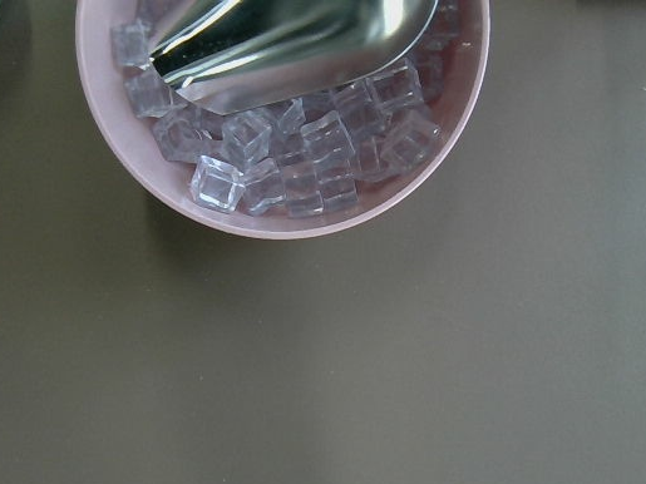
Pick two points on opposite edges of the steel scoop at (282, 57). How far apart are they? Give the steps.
True size ≈ 12.4 cm
Edge pixels: (151, 57), (398, 57)
Apparent size = 398 − 151 = 247 px
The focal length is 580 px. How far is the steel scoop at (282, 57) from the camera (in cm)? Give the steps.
Distance = focal length × true size ÷ apparent size = 580 × 12.4 ÷ 247 = 29.1 cm
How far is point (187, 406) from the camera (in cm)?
37.9
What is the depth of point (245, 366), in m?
0.38
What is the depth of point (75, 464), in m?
0.38
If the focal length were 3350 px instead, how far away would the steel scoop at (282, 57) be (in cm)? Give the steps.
Distance = focal length × true size ÷ apparent size = 3350 × 12.4 ÷ 247 = 168.2 cm
